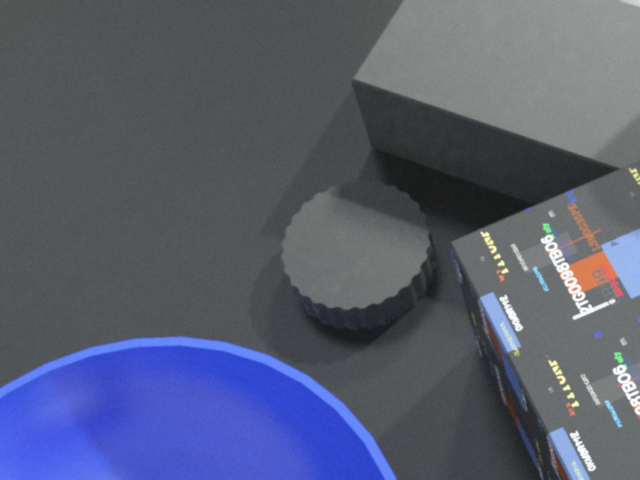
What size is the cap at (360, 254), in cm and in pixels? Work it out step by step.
Real span: about 5.3 cm
Endpoints: (287, 276), (430, 234)
Span in pixels = sqrt((430 - 287)^2 + (276 - 234)^2) = 149 px
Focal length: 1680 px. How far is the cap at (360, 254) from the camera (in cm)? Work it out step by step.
Depth = focal length * real span / span in pixels = 1680 * 5.3 / 149 = 59.8 cm
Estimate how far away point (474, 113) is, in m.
0.579
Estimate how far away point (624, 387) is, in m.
0.483
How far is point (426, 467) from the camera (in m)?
0.559
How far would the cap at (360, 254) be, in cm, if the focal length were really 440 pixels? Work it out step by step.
Depth = focal length * real span / span in pixels = 440 * 5.3 / 149 = 15.7 cm
